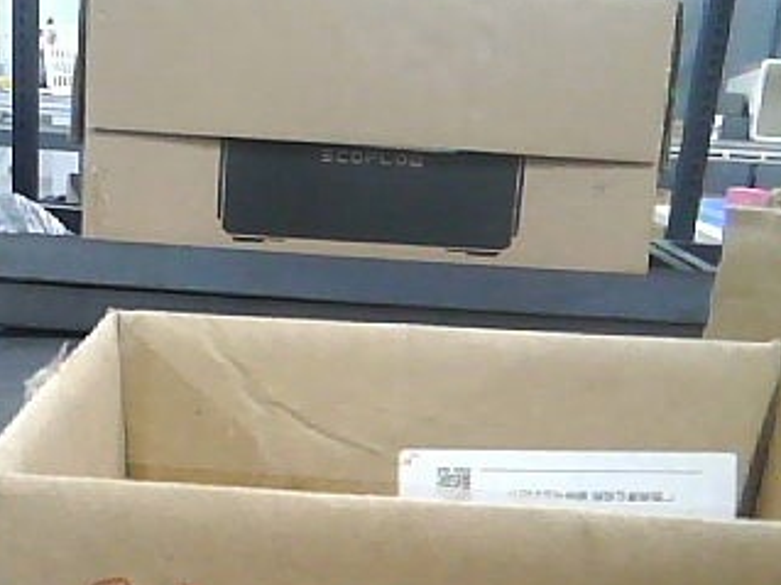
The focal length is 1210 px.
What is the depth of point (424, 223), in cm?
99.4
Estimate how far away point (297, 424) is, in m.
0.383
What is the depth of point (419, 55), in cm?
93.7
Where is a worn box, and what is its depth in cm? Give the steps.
Location: (461, 121)
Endpoints: (80, 100), (662, 132)
Size in pixels = √((662 − 80)² + (132 − 100)²) = 583 px
True size ≈ 47.2 cm
Depth = focal length × true size / size in pixels = 1210 × 47.2 / 583 = 98.0 cm
